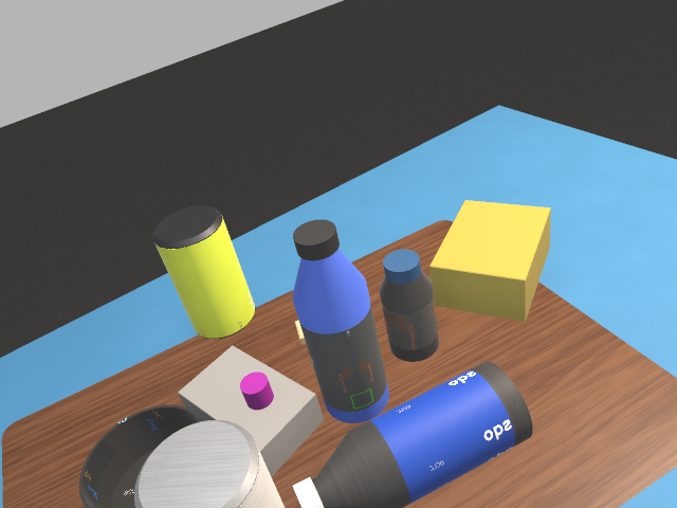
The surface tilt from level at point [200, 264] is 90°.
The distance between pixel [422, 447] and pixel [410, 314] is 5 inches.
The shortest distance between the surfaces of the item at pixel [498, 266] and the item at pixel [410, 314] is 1 inch.
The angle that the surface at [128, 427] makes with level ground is 88°.
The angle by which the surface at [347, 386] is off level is 90°.
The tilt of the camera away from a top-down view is 54°.
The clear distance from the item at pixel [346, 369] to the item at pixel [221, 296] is 5 inches.
